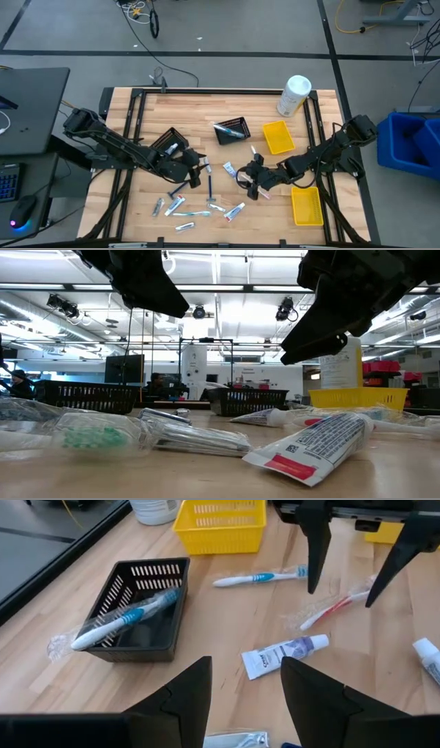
Compute the depth of the toothbrush at 122,619 in camera coordinates. (in centimetres)
29

I'm checking: the point at 161,561 further than 80 centimeters from the camera? Write 1 for yes and 0 for no.
0

distance the toothbrush at 122,619 and the point at 120,571
(in centimetres)
10

the point at 120,571 further from lens than the point at 40,576
Write 1 for yes and 0 for no.
0

